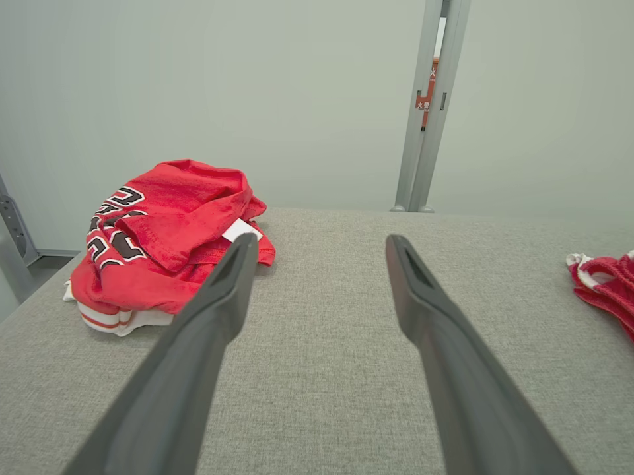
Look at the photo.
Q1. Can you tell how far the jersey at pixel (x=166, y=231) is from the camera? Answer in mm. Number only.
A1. 303

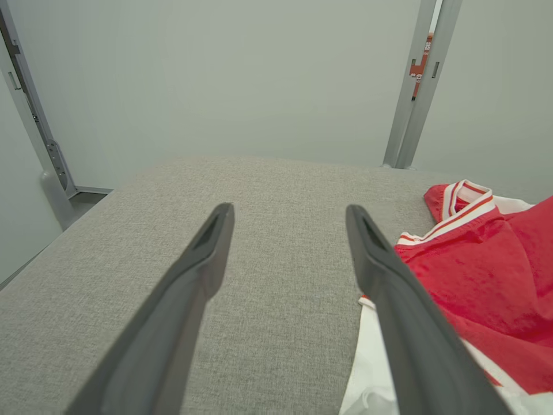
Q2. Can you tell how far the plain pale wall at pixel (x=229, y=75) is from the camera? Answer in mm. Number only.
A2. 667

